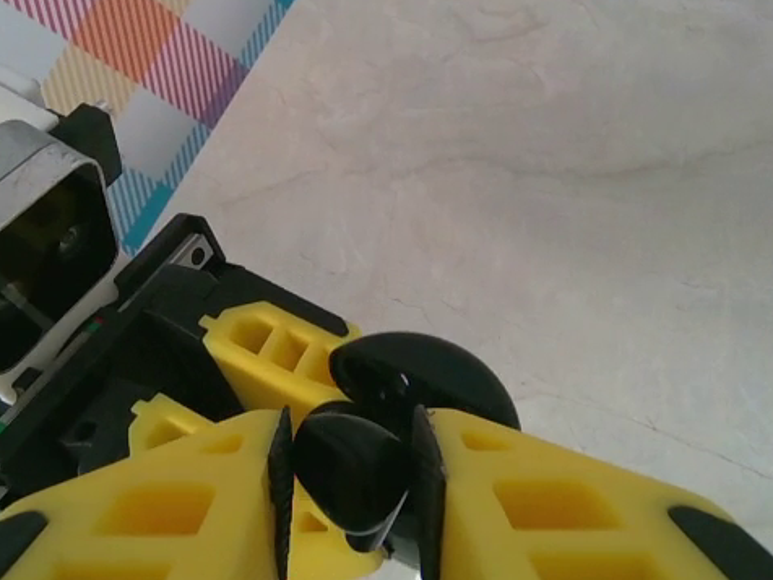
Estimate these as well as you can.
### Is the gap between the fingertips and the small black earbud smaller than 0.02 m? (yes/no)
yes

